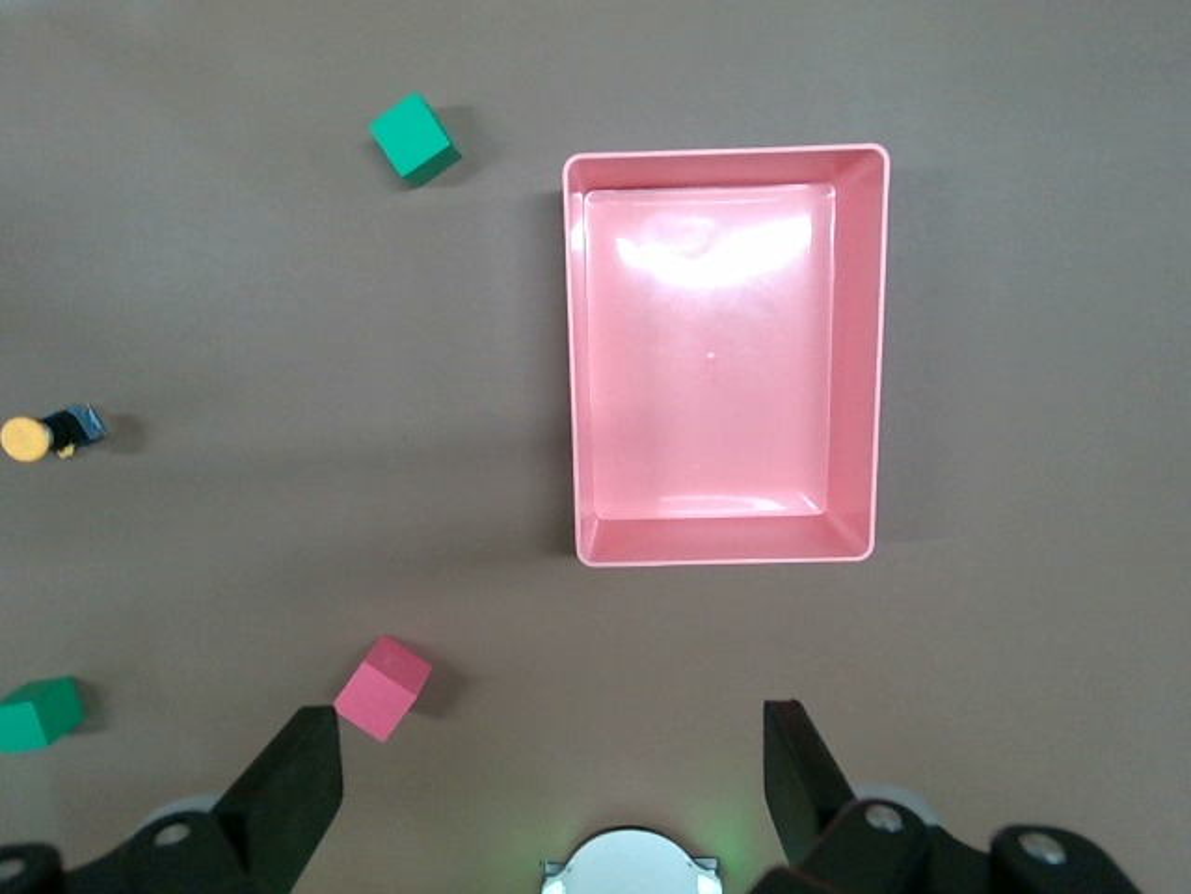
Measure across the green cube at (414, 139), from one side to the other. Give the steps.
Actual span ≈ 5.0 cm
Edge pixels: (389, 157), (440, 123)
Span in pixels = √((440 − 389)² + (157 − 123)²) = 61 px
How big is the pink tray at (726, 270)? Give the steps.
Actual span ≈ 32.5 cm
Edge pixels: (726, 152), (736, 562)
Span in pixels = √((736 − 726)² + (562 − 152)²) = 410 px
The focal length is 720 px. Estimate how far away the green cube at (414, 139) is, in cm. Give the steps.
Distance from the camera = focal length × actual span ÷ span in pixels = 720 × 5.0 ÷ 61 = 59.0 cm
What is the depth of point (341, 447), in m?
0.68
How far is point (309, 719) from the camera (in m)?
0.14
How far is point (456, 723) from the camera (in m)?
0.73
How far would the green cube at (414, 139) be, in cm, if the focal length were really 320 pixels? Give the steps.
Distance from the camera = focal length × actual span ÷ span in pixels = 320 × 5.0 ÷ 61 = 26.2 cm
